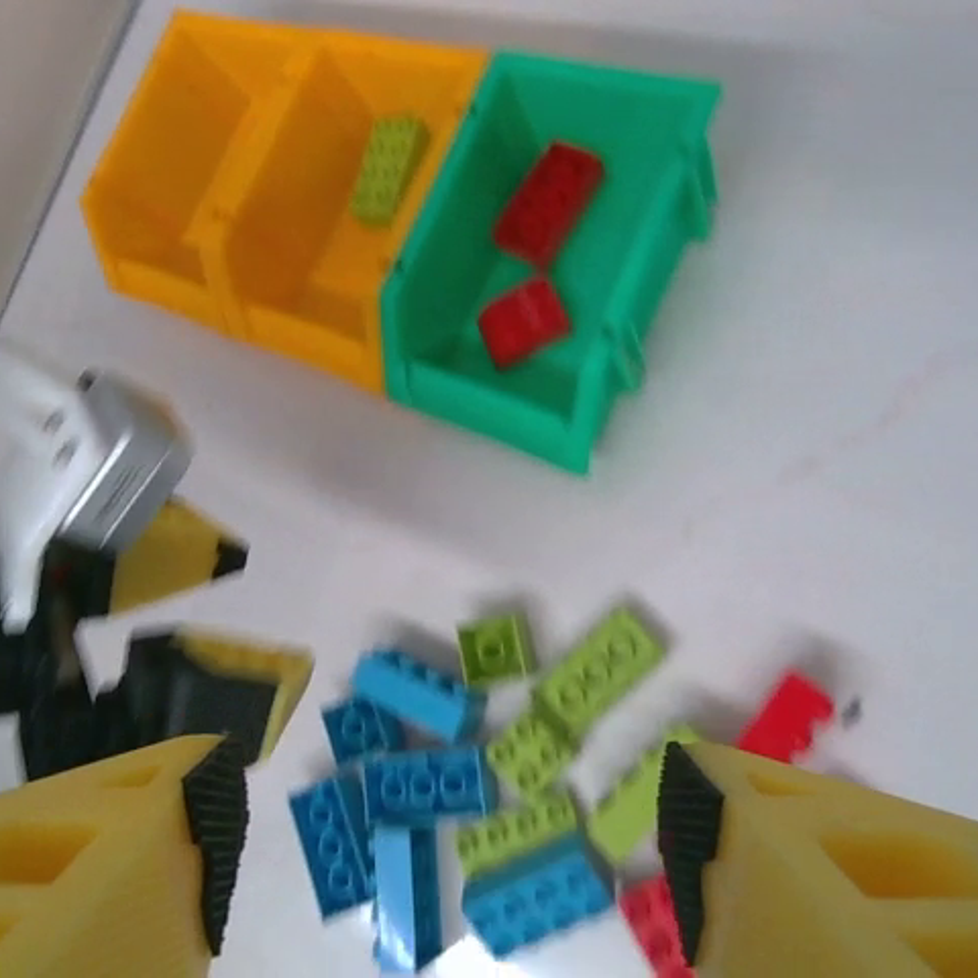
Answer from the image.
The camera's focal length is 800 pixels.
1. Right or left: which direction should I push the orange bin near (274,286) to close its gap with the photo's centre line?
right
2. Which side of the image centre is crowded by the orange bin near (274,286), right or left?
left
